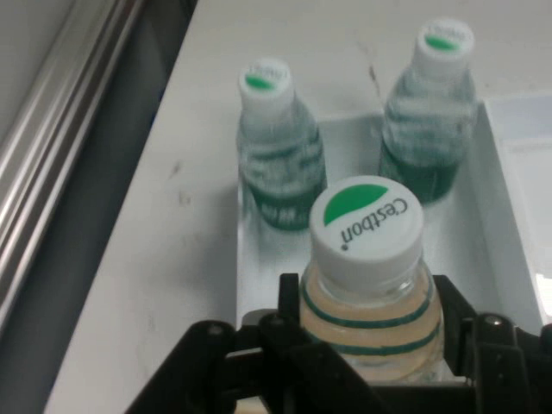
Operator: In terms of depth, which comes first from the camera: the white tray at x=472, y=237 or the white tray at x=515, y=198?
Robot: The white tray at x=515, y=198
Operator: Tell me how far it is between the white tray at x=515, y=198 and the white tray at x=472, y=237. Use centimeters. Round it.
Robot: Roughly 7 cm
